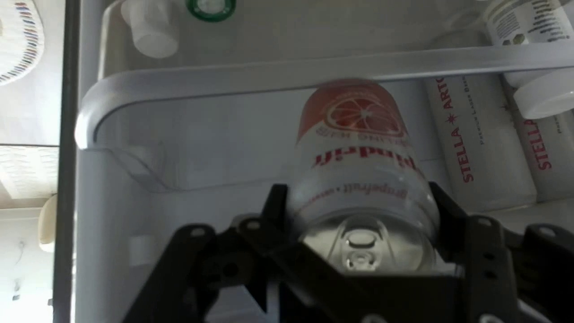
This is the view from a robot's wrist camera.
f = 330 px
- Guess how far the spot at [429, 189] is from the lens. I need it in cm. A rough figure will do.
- 14 centimeters
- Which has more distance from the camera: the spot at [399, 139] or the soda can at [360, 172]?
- the spot at [399, 139]
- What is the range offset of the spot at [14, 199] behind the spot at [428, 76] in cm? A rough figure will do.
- 311 centimeters
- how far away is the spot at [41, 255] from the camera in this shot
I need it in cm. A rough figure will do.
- 345 centimeters
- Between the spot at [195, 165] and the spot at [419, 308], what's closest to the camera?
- the spot at [419, 308]
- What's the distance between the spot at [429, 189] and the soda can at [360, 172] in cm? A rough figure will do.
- 3 centimeters
